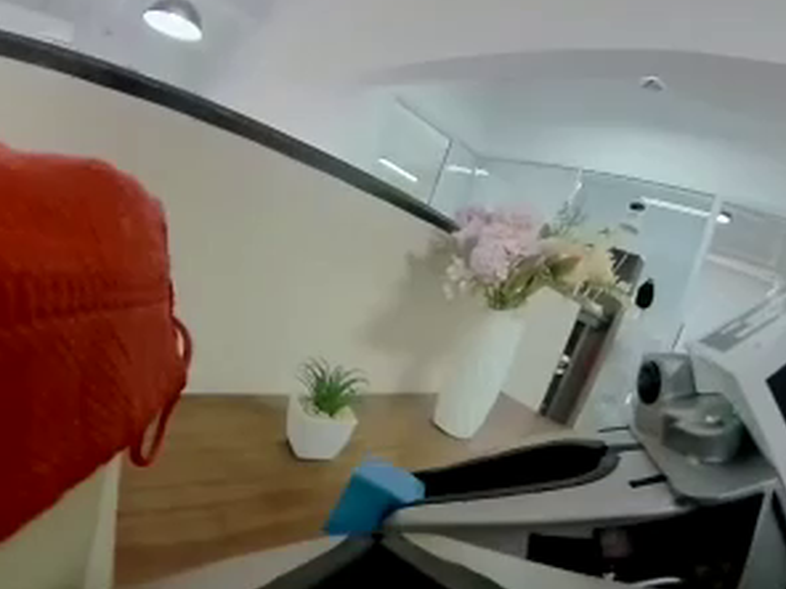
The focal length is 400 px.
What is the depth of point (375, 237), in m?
0.470
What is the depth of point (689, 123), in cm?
243.7
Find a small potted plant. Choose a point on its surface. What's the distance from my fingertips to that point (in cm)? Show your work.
Where the fingertips would meet: pixel (399, 520), depth ~ 11.0 cm
Small potted plant: pixel (322, 412), depth ~ 35.0 cm
Forward = object depth - fingertip depth = 35.0 - 11.0 = 24.0 cm
Right of the fingertips ~ -5.2 cm
Down from the fingertips ~ 1.4 cm
Total distance = sqrt(forward**2 + right**2 + down**2) = sqrt(24.0**2 + (-5.2)**2 + 1.4**2) = 24.6 cm
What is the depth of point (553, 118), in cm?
325.9
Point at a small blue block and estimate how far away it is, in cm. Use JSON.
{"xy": [381, 489], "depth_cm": 14.8}
